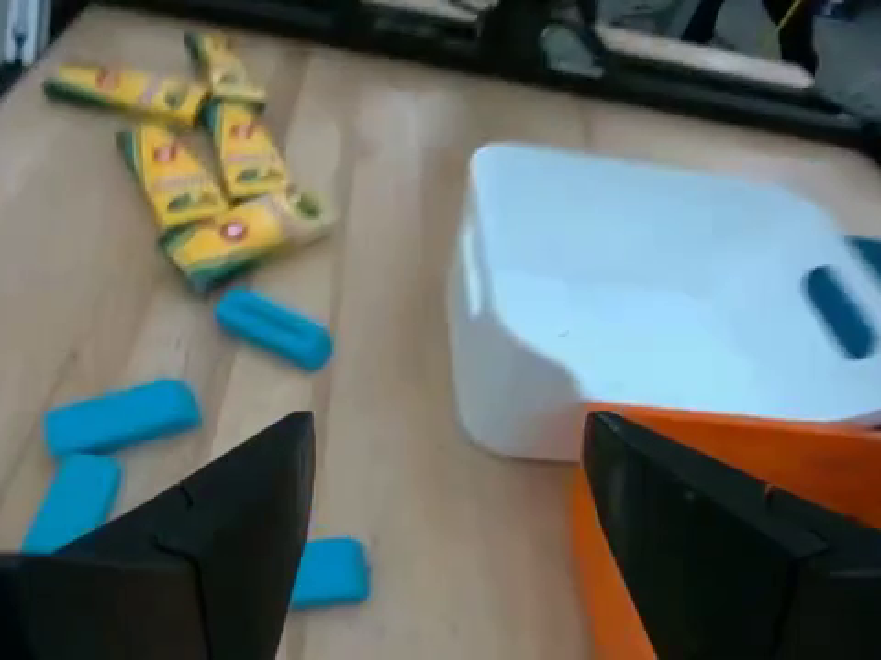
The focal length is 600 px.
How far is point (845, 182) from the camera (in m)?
0.52
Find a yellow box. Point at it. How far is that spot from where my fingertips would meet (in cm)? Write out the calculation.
Where the fingertips would meet: at (448, 435), depth ~ 10.9 cm
Yellow box: at (188, 200), depth ~ 33.1 cm
Forward = object depth - fingertip depth = 33.1 - 10.9 = 22.2 cm
Right of the fingertips ~ -12.3 cm
Down from the fingertips ~ -9.3 cm
Distance = sqrt(forward**2 + right**2 + down**2) = sqrt(22.2**2 + (-12.3)**2 + (-9.3)**2) = 27.0 cm
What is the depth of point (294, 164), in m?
0.39
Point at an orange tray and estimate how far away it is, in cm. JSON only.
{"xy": [863, 470], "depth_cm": 25.3}
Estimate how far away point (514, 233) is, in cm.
33.0
